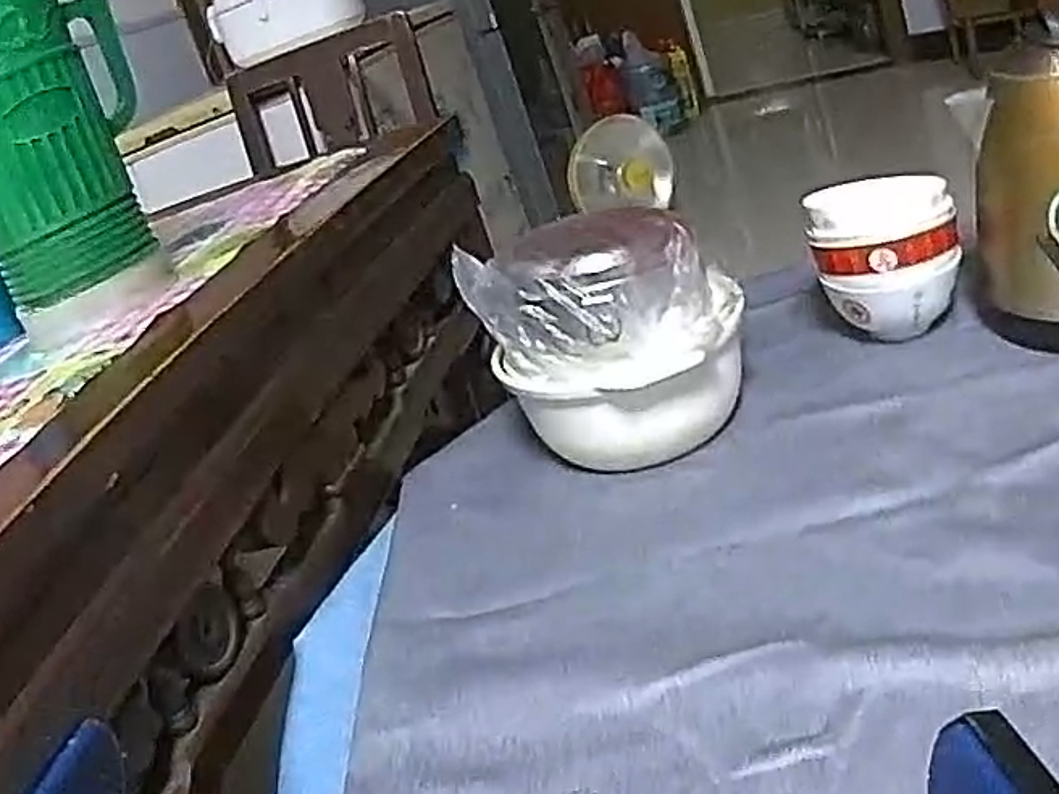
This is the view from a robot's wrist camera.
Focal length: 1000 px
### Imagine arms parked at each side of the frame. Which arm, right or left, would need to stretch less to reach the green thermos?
left

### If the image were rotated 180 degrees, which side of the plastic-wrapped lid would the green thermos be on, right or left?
right

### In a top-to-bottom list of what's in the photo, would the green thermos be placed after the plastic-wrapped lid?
no

